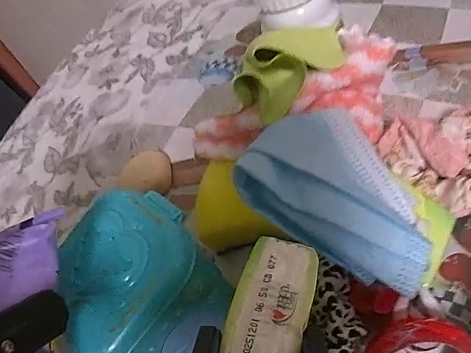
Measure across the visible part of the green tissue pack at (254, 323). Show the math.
True size ≈ 2.2 cm
Edges: (228, 317), (302, 336)
Apparent size = sqrt((302 - 228)^2 + (336 - 317)^2) = 76 px
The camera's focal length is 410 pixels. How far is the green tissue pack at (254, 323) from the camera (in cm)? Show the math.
Depth = focal length * true size / apparent size = 410 * 2.2 / 76 = 11.9 cm
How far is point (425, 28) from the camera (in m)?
0.30
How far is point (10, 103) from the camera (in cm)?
127.7
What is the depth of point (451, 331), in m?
0.16
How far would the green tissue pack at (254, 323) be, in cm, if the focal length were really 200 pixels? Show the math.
Depth = focal length * true size / apparent size = 200 * 2.2 / 76 = 5.8 cm
